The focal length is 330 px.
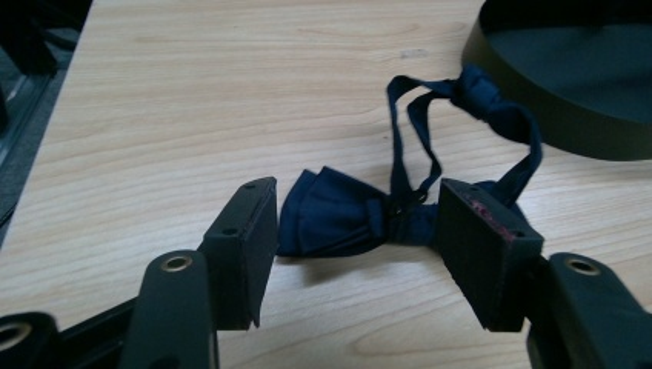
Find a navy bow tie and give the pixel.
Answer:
[339,220]

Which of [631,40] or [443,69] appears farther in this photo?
[631,40]

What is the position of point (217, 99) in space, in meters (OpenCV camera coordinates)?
(-0.067, -0.053, 0.205)

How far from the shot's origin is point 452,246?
0.089m

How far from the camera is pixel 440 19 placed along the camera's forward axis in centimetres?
28.3

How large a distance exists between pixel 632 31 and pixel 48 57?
1369 millimetres

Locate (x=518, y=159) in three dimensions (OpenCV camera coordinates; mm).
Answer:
(112, -15, 193)

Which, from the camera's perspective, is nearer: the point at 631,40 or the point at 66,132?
the point at 66,132

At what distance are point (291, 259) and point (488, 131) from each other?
0.473 feet

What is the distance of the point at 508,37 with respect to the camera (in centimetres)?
26.5

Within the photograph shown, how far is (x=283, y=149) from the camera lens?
18.4cm

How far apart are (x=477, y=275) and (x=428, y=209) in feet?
0.238

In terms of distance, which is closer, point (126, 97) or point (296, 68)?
point (126, 97)

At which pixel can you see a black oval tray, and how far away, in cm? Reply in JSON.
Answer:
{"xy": [554, 122], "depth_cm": 19.0}

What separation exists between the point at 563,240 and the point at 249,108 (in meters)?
0.183

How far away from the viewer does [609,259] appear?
0.158 m

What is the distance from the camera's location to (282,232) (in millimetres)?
150

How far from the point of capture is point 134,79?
0.690 ft

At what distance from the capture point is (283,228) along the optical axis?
0.498 ft
